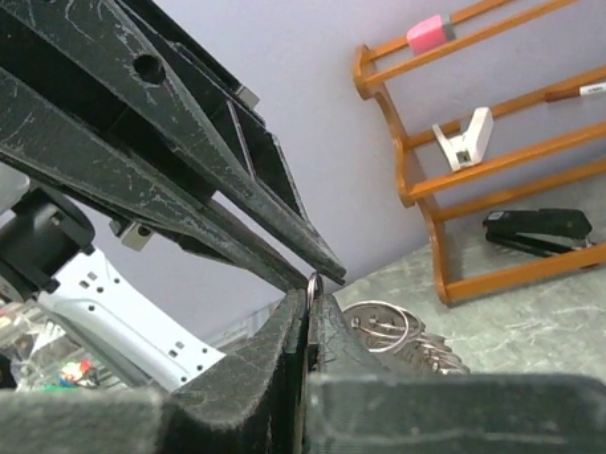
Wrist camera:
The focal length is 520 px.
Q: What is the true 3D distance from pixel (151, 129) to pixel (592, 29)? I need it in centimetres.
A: roughly 69.4 centimetres
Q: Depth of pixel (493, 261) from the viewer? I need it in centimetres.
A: 68.7 centimetres or so.
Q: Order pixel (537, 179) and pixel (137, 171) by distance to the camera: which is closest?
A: The closer one is pixel (137, 171).
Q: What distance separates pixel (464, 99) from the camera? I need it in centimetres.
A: 69.6 centimetres or so.
